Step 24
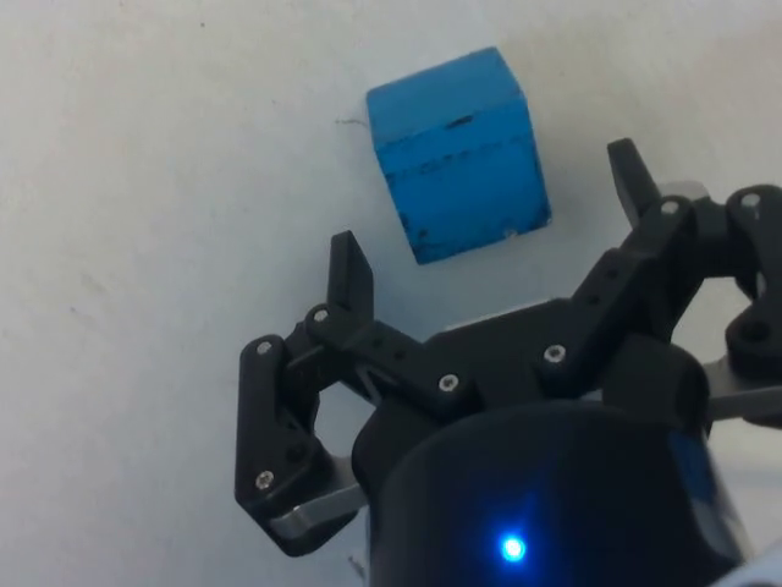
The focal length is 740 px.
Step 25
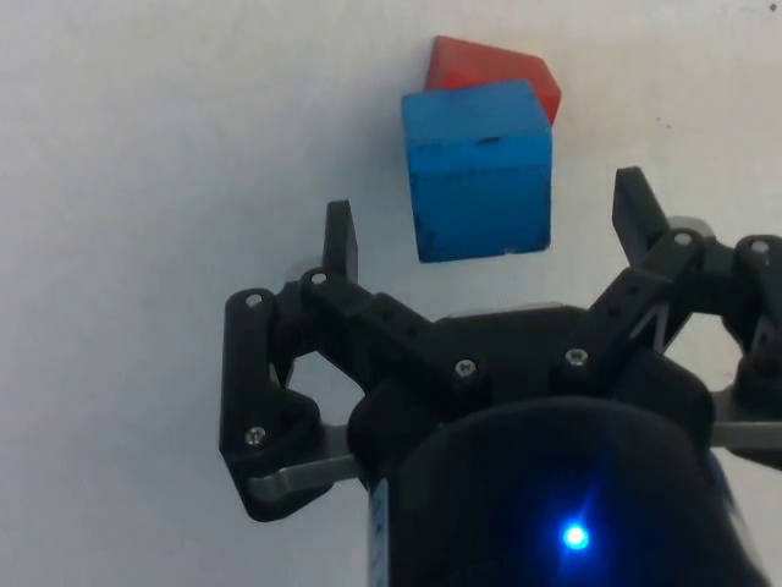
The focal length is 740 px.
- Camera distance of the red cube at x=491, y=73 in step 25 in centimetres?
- 29.5 centimeters
